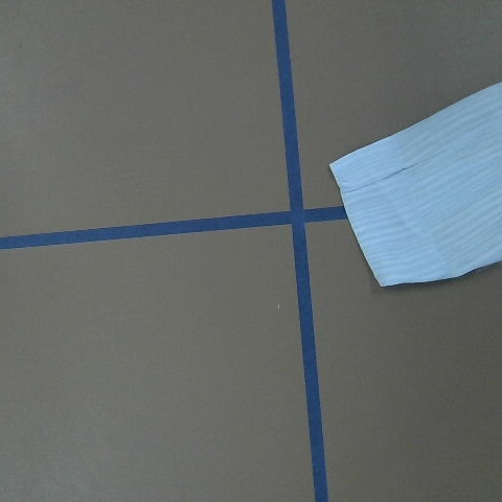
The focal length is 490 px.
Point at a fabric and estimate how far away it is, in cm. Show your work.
Location: (435, 194)
Edges: (428, 118), (485, 265)
Size in the image = √((485 − 428)² + (265 − 118)²) = 158 px
Real size ≈ 11.3 cm
Depth = focal length × real size / size in the image = 490 × 11.3 / 158 = 35.0 cm
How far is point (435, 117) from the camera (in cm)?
35.4
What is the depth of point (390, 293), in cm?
36.0
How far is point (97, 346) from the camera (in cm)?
38.9
